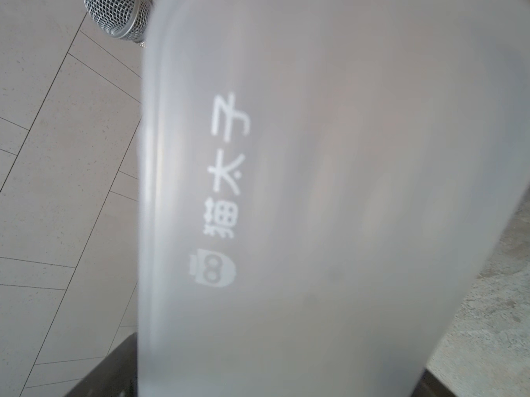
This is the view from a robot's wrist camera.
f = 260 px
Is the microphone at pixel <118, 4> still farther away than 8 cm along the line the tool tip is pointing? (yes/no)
yes
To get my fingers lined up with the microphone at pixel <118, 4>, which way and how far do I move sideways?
The TCP must translate sideways to align with the microphone at pixel <118, 4>, by 11.9 cm left.
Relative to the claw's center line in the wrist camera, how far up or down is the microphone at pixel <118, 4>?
Aligning the fingers with the microphone at pixel <118, 4>, as seen in the wrist camera, takes a vertical move of 12.4 cm up.
